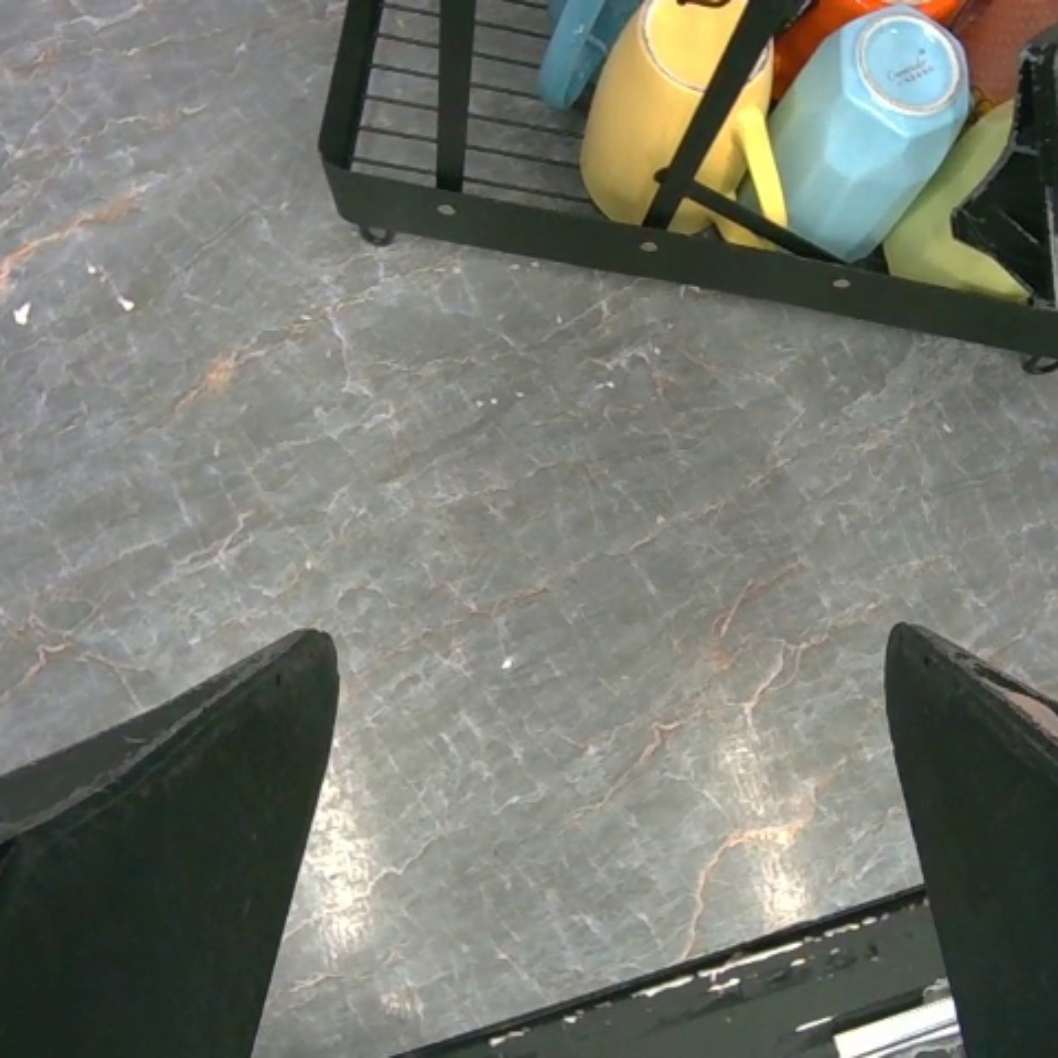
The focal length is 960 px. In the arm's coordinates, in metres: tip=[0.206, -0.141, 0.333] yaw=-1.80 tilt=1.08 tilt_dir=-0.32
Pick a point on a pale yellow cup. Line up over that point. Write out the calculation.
Pale yellow cup: pixel (633, 137)
Where the gripper would land: (513, 695)
Error right in the picture ≈ 0.046 m
Error up in the picture ≈ 0.239 m
Picture right, in the arm's axes = (cos(yaw), sin(yaw)) = (cos(-1.80), sin(-1.80)) = (-0.227, -0.974)
Picture up, in the arm's axes = (-sin(yaw), cos(yaw)) = (0.974, -0.227)
Move = error right * picture right + error up * picture up = 0.046 * (-0.227, -0.974) + 0.239 * (0.974, -0.227) = (0.222, -0.099) m
Target = tip + move = (0.206, -0.141) + (0.222, -0.099) = (0.428, -0.240) m
Distance to move = sqrt(0.222^2 + (-0.099)^2) = 0.243 m
Lined up before moving (within 0.02 m)? 0.243 >= 0.02, so no
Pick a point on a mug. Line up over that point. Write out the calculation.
Mug: pixel (931, 258)
Where the gripper would land: (513, 695)
Error right in the picture ≈ 0.198 m
Error up in the picture ≈ 0.206 m
Picture right, in the arm's axes = (cos(yaw), sin(yaw)) = (cos(-1.80), sin(-1.80)) = (-0.227, -0.974)
Picture up, in the arm's axes = (-sin(yaw), cos(yaw)) = (0.974, -0.227)
Move = error right * picture right + error up * picture up = 0.198 * (-0.227, -0.974) + 0.206 * (0.974, -0.227) = (0.156, -0.240) m
Target = tip + move = (0.206, -0.141) + (0.156, -0.240) = (0.362, -0.381) m
Distance to move = sqrt(0.156^2 + (-0.240)^2) = 0.286 m
Lined up before moving (within 0.02 m)? 0.286 >= 0.02, so no
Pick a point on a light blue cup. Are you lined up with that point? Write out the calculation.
Light blue cup: pixel (867, 122)
Where the gripper would land: (513, 695)
Error right in the picture ≈ 0.138 m
Error up in the picture ≈ 0.229 m
Picture right, in the arm's axes = (cos(yaw), sin(yaw)) = (cos(-1.80), sin(-1.80)) = (-0.227, -0.974)
Picture up, in the arm's axes = (-sin(yaw), cos(yaw)) = (0.974, -0.227)
Move = error right * picture right + error up * picture up = 0.138 * (-0.227, -0.974) + 0.229 * (0.974, -0.227) = (0.192, -0.186) m
Target = tip + move = (0.206, -0.141) + (0.192, -0.186) = (0.398, -0.327) m
Distance to move = sqrt(0.192^2 + (-0.186)^2) = 0.267 m
Lined up (within 0.02 m)? 0.267 >= 0.02, so no
